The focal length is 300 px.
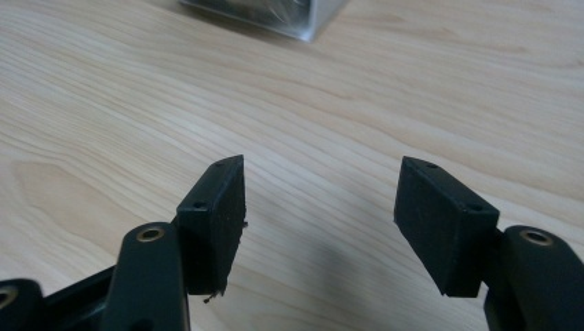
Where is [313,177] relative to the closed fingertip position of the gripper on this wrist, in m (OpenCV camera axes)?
(0.002, 0.000, 0.042)

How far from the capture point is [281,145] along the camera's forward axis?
165 mm

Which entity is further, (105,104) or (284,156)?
(105,104)

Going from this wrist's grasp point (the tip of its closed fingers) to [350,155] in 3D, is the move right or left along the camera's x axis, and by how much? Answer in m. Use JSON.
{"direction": "right", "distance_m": 0.023}

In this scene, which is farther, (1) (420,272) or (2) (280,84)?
(2) (280,84)

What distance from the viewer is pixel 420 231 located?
8.6cm

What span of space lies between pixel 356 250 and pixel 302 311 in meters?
0.035

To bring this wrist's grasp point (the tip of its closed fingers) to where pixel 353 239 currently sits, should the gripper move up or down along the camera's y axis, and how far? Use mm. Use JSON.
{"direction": "down", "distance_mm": 27}

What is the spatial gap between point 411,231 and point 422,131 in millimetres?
92

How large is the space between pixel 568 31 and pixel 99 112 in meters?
0.318

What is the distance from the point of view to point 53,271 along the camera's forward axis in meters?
0.133

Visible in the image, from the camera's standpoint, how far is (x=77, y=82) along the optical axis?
0.201 m

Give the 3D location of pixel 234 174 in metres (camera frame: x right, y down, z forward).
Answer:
(-0.017, 0.003, 0.091)

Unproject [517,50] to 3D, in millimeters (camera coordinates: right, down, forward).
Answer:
(151, -77, 199)

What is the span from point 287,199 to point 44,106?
170 mm

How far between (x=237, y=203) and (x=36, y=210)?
0.125 m

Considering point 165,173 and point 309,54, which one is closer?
point 165,173

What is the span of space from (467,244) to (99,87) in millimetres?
222

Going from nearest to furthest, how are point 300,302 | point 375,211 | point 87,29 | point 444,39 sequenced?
point 300,302, point 375,211, point 444,39, point 87,29

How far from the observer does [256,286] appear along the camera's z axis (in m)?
0.126

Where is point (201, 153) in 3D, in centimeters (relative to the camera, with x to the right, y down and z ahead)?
(-4.9, -0.6, 16.4)

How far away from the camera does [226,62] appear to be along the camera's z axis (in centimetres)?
20.5

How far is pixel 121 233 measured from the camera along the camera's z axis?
14.1 centimetres

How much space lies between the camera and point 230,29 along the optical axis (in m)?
0.226

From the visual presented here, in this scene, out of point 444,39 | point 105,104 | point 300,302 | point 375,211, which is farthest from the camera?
point 444,39

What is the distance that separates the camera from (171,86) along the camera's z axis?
0.639 ft

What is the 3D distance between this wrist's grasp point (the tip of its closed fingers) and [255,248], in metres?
0.046
